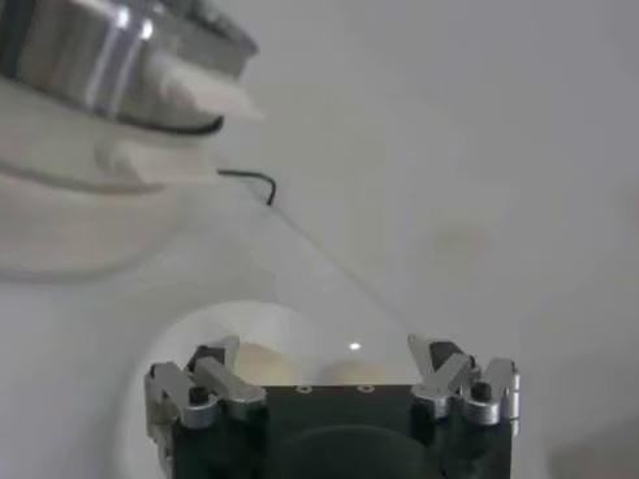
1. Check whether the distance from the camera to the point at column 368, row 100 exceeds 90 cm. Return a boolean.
False
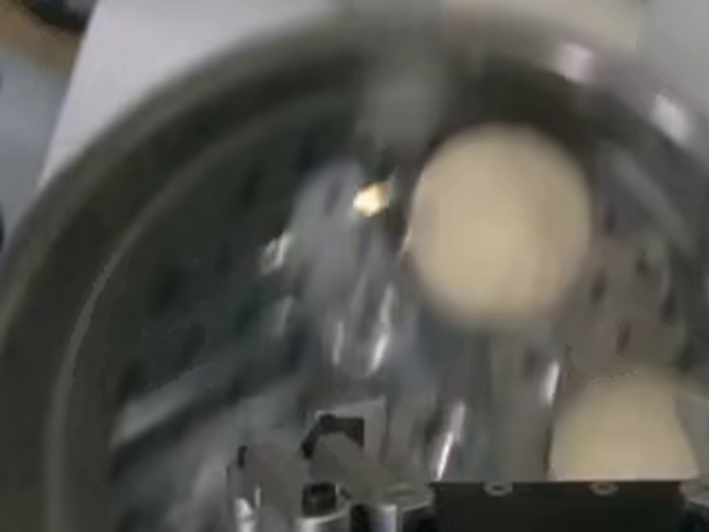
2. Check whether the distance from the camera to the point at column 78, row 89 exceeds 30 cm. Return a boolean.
True
